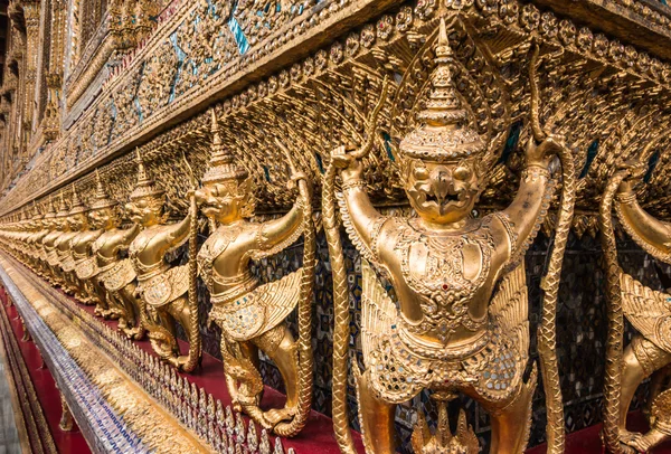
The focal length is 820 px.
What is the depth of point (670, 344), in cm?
208.3
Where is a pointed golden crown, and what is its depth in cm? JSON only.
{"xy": [442, 116], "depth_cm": 170.7}
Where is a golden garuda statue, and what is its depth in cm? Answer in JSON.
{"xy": [252, 299], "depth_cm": 233.8}
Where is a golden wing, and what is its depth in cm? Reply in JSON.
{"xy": [374, 310], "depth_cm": 196.3}
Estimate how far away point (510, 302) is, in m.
1.920
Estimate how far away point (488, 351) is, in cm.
178.0
